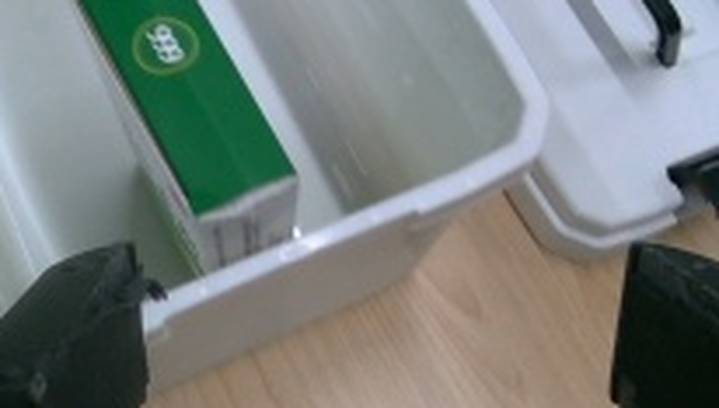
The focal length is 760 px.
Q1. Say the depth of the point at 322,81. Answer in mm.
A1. 345

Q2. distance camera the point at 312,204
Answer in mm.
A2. 330

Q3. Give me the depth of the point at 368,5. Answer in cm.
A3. 28.3

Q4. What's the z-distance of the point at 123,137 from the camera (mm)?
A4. 333

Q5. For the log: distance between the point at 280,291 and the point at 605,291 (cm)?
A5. 16.9

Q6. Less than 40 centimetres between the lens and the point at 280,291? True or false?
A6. True

